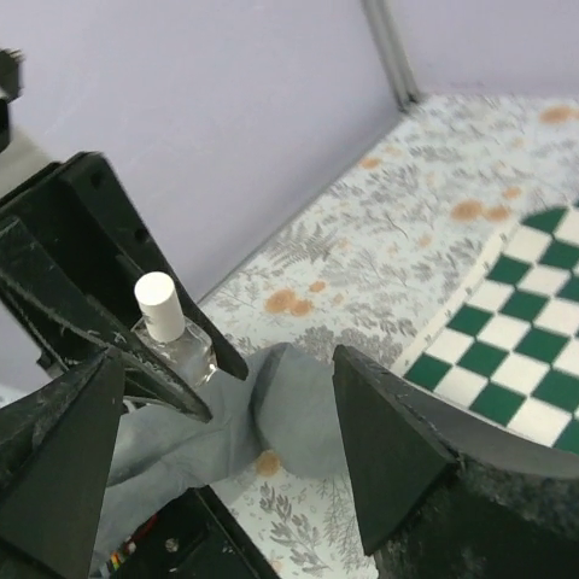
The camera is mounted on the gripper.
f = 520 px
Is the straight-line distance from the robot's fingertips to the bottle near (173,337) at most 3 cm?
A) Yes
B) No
B)
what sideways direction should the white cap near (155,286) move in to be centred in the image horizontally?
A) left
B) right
B)
